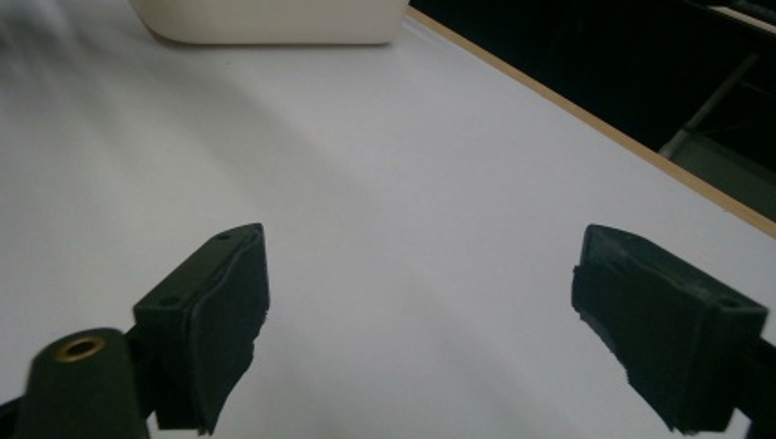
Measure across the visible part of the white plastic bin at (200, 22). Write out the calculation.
Physical size ~ 22.5 cm
Opposite edges: (145, 21), (399, 21)
Size in the image = 399 - 145 = 254 px
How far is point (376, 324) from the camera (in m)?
0.17
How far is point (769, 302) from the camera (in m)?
0.26
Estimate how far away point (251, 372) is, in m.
0.14
